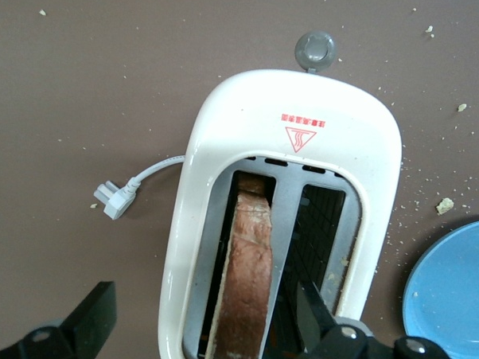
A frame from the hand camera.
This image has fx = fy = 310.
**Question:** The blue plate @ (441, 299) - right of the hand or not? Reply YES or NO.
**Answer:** YES

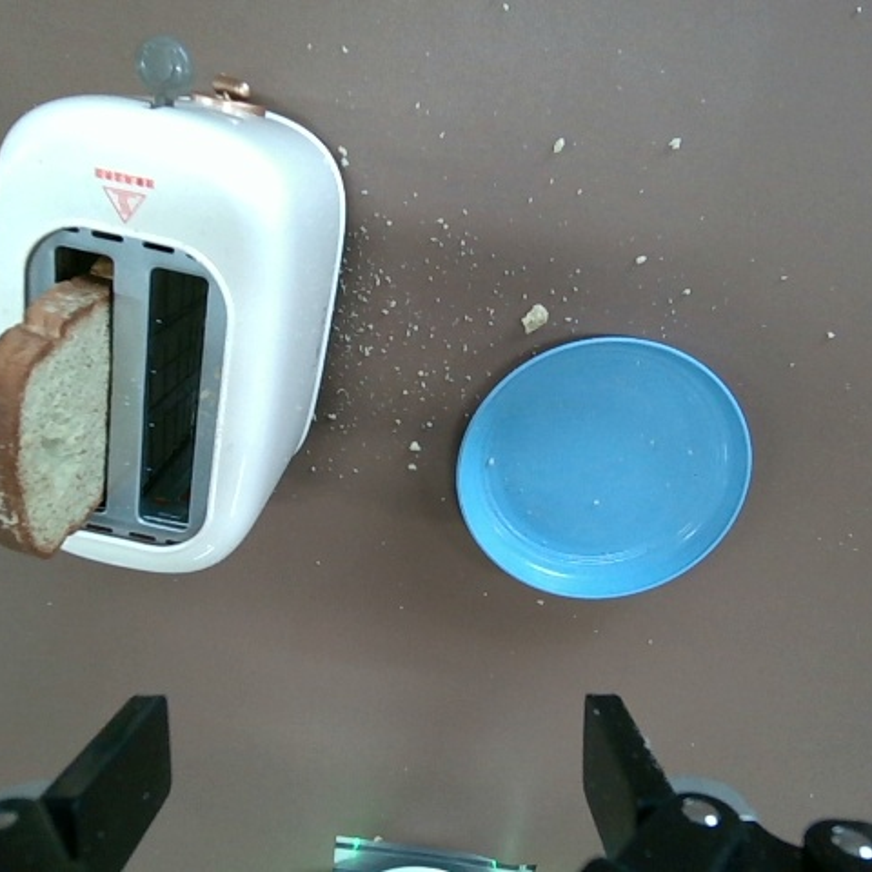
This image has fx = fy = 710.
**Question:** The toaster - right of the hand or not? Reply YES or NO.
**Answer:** NO

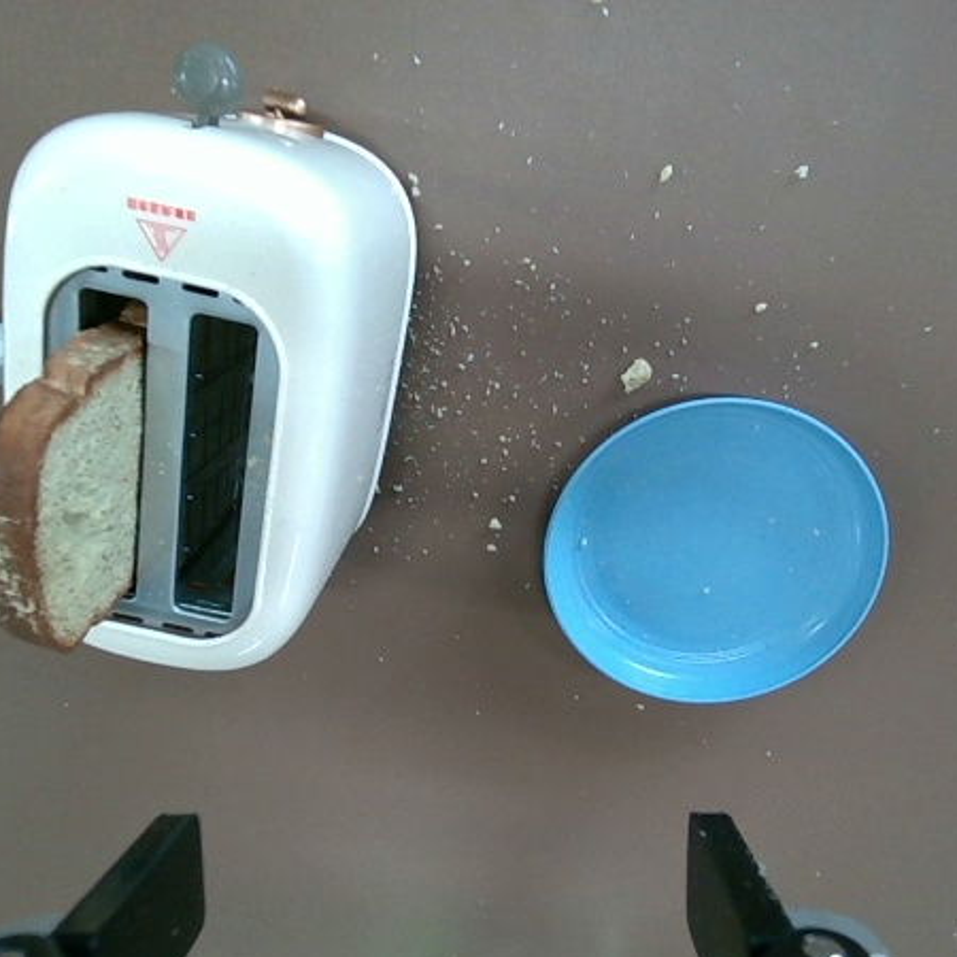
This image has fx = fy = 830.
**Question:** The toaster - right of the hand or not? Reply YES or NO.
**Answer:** NO

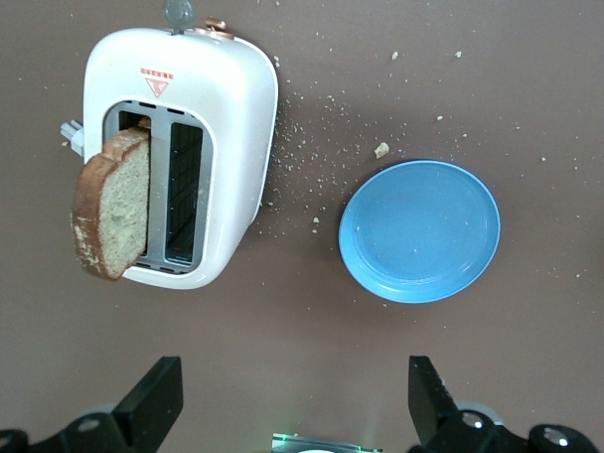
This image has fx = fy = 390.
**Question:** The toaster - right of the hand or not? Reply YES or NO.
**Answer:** NO

